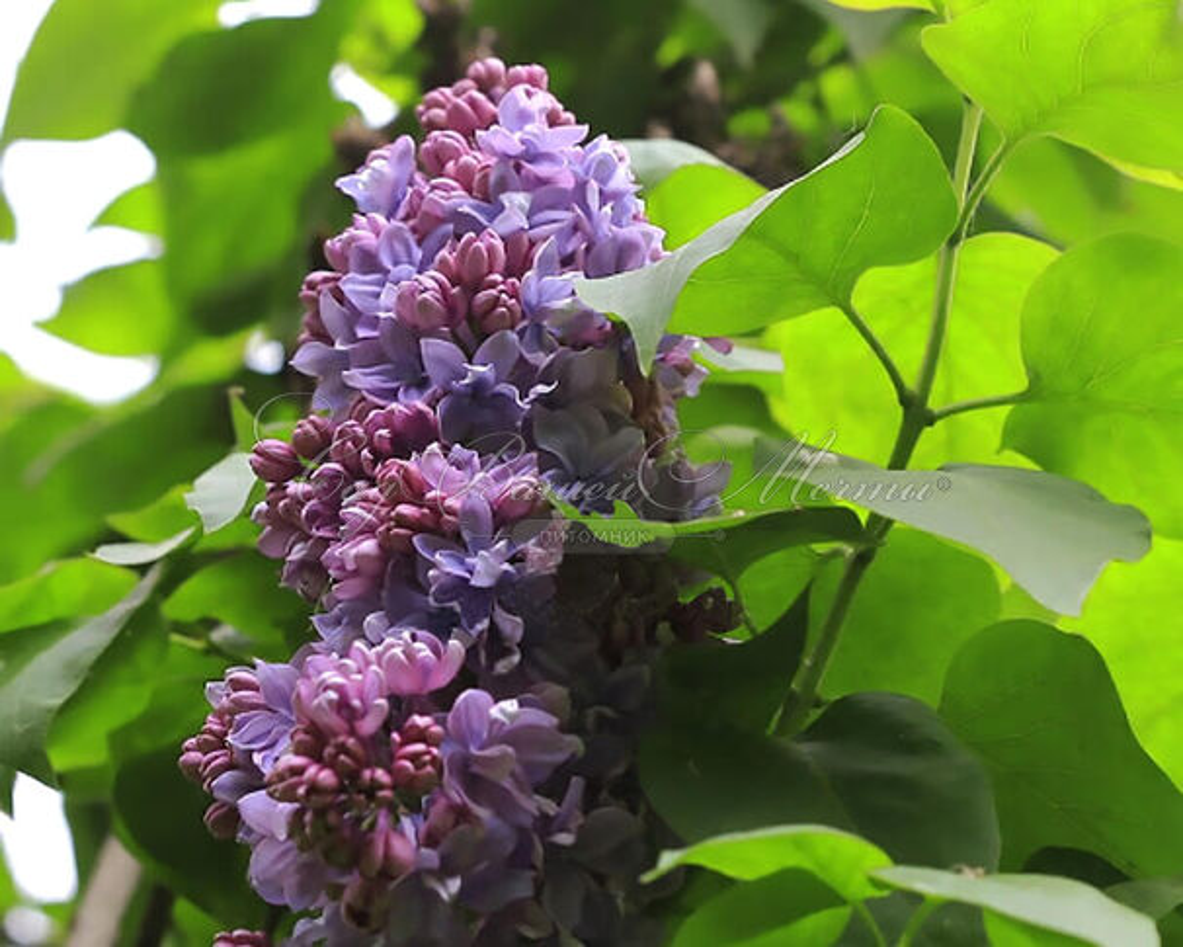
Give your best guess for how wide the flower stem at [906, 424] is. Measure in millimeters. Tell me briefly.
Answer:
Around 4 mm, I'd say.
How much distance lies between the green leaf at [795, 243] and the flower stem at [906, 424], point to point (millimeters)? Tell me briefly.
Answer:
Close to 41 mm.
